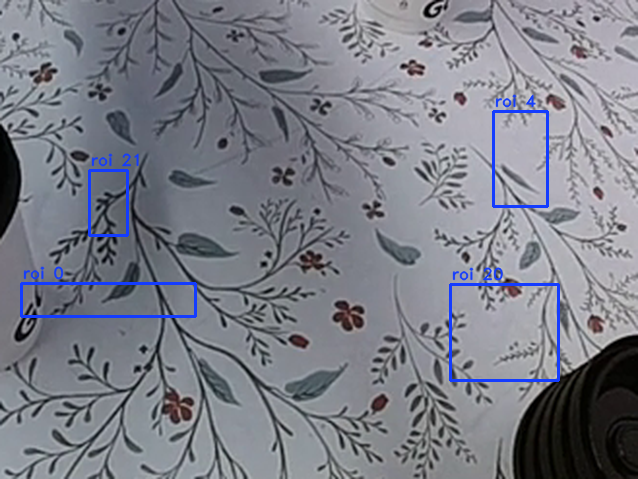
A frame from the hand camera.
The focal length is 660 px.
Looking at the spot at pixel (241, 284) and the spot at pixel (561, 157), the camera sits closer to the spot at pixel (241, 284).
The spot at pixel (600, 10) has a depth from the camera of 52.3 cm.
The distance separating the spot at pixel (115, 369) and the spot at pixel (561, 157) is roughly 30.2 cm.
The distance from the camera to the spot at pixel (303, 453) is 28.8 cm.
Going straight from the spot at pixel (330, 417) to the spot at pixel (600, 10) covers 43.4 cm.
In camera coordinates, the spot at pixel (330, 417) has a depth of 29.8 cm.
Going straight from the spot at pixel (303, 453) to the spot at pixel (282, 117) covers 20.6 cm.
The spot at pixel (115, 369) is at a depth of 29.7 cm.
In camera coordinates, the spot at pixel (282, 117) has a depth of 40.1 cm.
